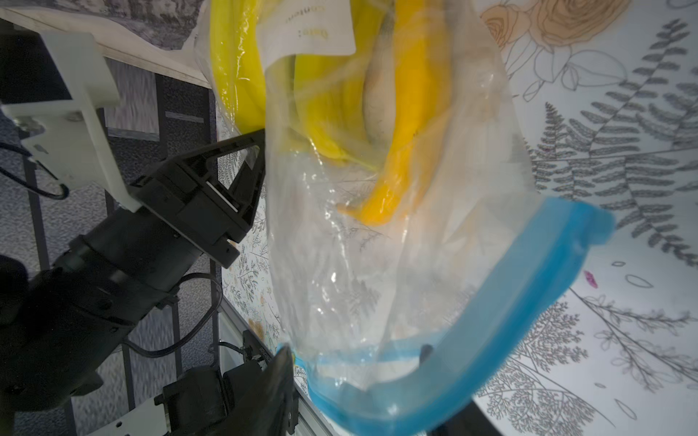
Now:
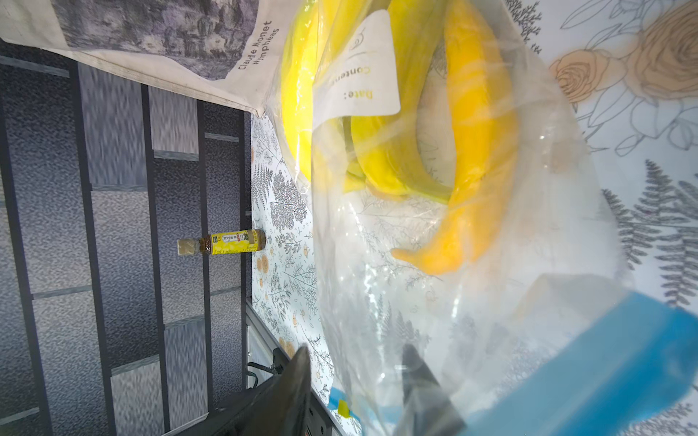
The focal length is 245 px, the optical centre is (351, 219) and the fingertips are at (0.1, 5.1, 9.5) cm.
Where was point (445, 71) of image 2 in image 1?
[391, 32]
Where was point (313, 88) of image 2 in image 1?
[259, 28]
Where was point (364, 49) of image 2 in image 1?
out of view
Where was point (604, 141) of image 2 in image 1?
[515, 89]
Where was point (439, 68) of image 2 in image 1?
[385, 32]
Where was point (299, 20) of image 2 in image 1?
out of view
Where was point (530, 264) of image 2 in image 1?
[459, 209]
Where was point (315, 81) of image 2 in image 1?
[260, 20]
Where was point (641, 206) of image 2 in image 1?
[542, 145]
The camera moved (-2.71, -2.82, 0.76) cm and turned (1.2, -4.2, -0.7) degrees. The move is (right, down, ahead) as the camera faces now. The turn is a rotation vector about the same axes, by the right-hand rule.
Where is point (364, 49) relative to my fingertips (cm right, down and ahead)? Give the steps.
In image 1: out of view, so can't triangulate
Estimated depth ≈ 13.8 cm
Right of the camera ≈ 0.7 cm
Down from the camera ≈ -9.0 cm
Offset = (right, down, depth) − fingertips = (0.7, -9.0, 13.8) − (0.1, 5.1, 9.5) = (0.6, -14.1, 4.3) cm
Between the fingers? no
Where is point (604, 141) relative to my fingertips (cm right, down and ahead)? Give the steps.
In image 1: (515, 89)
Lens distortion: small
With the camera's turn undone = (515, 89) rotated by (-1.2, 4.2, 0.7) degrees = (542, 91)
Disparity in x = 542 − 604 = -62 px
Pixels from centre = 542 − 351 = 191 px
Depth = (focal length × move right − pixels from centre × move ahead) / disparity = (245 × (-2.71) − 191 × 0.76) / (-62) = (-663.95 − 145.16) / (-62) = -809.11 / (-62) = 13.1 cm
Right of the camera ≈ 13.6 cm
Down from the camera ≈ -3.9 cm
Offset = (right, down, depth) − fingertips = (13.6, -3.9, 13.1) − (0.1, 5.1, 9.5) = (13.5, -9.0, 3.6) cm
Between the fingers? no
